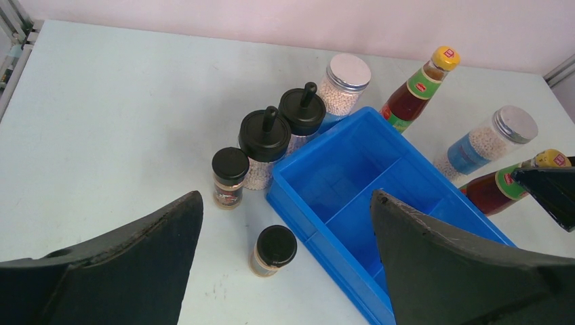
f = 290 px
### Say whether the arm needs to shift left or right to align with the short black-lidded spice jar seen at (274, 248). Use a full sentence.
For the short black-lidded spice jar seen at (274, 248), it's left.

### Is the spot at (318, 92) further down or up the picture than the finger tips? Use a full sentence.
In the picture, the spot at (318, 92) appears further up.

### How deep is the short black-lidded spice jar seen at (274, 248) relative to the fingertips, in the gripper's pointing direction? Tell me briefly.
It's 3.7 cm.

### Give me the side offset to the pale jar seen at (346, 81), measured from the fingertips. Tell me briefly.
For the pale jar seen at (346, 81): 7.3 cm right.

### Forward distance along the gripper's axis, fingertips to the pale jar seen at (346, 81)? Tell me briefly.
That'd be 22.6 cm.

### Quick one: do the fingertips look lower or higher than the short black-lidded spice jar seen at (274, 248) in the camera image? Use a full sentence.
The fingertips are higher in the camera image.

